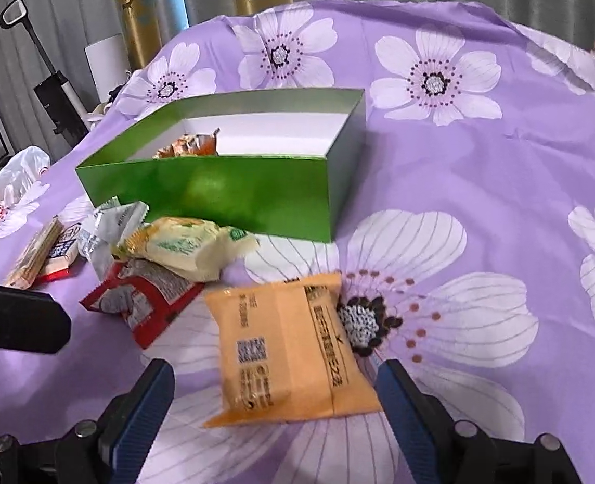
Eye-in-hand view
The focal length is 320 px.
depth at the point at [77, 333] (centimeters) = 19
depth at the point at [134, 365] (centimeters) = 17
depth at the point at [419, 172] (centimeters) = 31
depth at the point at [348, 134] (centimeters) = 26
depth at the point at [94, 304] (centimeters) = 20
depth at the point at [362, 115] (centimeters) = 32
